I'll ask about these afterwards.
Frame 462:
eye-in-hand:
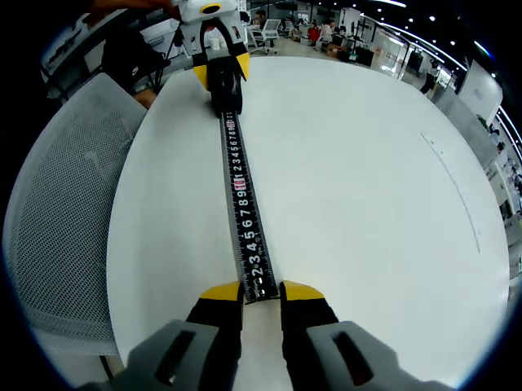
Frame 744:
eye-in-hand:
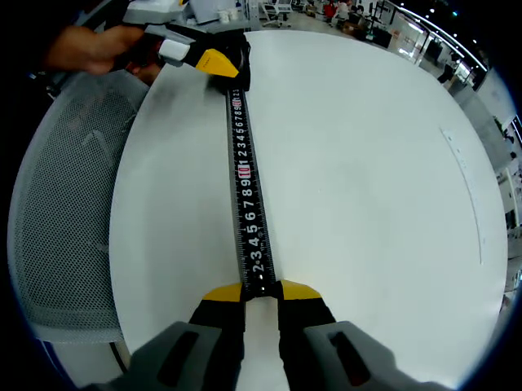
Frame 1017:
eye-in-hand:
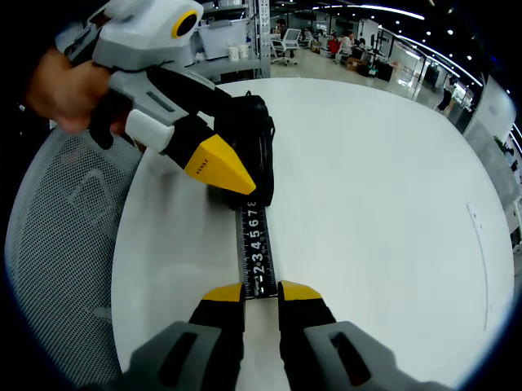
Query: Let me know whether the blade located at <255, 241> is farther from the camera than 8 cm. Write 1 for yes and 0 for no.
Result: 1
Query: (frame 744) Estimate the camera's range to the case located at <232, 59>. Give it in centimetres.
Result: The camera is 15.4 cm from the case located at <232, 59>.
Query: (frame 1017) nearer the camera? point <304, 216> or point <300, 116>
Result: Point <304, 216>, I think.
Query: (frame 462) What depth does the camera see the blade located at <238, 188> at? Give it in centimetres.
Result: Roughly 15.8 cm.
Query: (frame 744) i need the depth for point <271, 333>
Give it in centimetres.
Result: Maybe 11.2 cm.
